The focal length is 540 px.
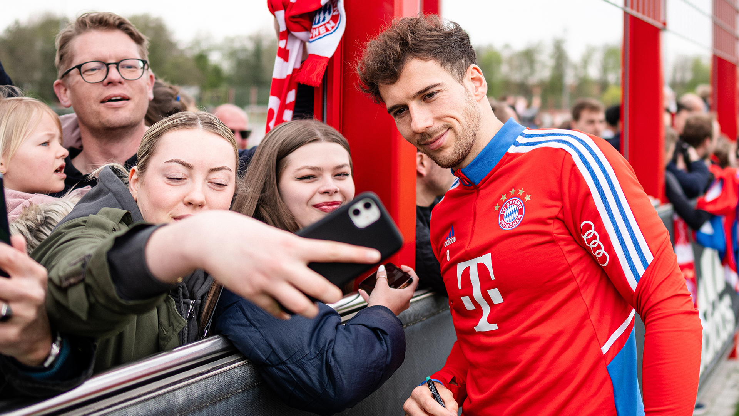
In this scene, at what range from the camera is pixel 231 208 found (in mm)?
1940

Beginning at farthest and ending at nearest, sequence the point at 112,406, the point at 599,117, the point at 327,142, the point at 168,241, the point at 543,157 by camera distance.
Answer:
the point at 599,117 > the point at 327,142 > the point at 543,157 > the point at 112,406 > the point at 168,241

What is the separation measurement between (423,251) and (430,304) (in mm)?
231

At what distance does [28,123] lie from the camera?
6.69 ft

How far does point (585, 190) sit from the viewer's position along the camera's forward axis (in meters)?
1.34

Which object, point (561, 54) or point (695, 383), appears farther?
point (561, 54)

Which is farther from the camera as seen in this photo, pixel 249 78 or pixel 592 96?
pixel 592 96

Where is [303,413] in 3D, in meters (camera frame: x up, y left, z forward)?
(-0.62, 0.20, 1.64)

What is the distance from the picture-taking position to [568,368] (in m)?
1.40

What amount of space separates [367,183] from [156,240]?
1610 millimetres

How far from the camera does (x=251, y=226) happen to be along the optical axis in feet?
2.25

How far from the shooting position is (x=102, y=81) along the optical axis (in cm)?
252

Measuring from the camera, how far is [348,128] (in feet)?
7.82

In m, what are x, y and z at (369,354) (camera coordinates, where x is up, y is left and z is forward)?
(-0.41, 0.00, 1.49)

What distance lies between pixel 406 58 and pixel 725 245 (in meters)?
4.36

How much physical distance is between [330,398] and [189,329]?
0.44 m

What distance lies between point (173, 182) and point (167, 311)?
336mm

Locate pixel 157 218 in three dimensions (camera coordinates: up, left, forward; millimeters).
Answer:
(-28, 562, 1434)

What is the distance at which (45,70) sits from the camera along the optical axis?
2714 cm

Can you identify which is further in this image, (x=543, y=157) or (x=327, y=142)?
(x=327, y=142)

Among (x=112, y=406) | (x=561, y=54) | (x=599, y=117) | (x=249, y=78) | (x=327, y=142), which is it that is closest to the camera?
(x=112, y=406)

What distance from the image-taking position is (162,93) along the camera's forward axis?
10.8 ft

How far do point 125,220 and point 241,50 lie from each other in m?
48.7
